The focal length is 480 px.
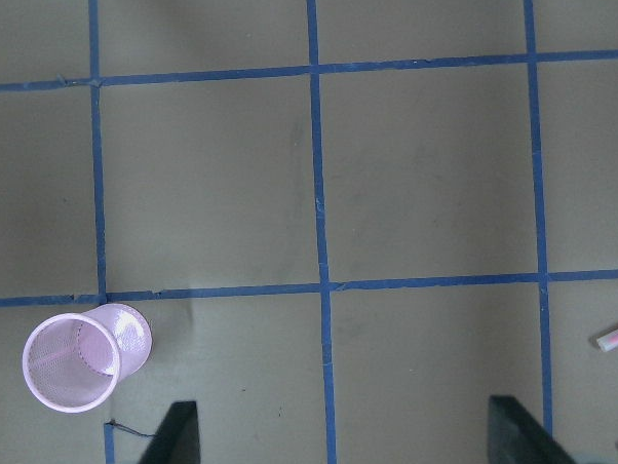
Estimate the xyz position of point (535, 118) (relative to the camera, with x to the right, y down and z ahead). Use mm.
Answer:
(247, -124, 525)

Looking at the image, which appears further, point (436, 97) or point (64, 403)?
point (436, 97)

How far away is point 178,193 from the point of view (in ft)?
1.732

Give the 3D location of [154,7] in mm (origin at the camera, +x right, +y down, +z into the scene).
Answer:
(-171, -248, 529)

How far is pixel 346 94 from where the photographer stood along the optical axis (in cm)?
52.7

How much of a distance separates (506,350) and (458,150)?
22.6 centimetres

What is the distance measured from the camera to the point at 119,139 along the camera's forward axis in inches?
20.82

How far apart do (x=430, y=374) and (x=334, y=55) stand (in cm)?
36.5

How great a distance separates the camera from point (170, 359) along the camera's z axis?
527 millimetres

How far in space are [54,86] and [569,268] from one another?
0.602 m

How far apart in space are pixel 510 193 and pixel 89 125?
470 millimetres

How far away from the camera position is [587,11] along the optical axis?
0.525m

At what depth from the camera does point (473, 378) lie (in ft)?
1.718

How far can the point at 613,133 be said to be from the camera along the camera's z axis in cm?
52.4

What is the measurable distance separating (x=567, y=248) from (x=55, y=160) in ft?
1.877

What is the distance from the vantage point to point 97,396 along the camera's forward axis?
44.7cm

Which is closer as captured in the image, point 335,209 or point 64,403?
point 64,403

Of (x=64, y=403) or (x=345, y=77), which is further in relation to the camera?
(x=345, y=77)

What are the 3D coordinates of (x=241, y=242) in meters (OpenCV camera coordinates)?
(-0.074, 0.012, 0.527)

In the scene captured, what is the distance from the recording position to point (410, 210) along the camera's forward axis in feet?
1.724

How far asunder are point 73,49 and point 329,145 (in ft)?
0.996
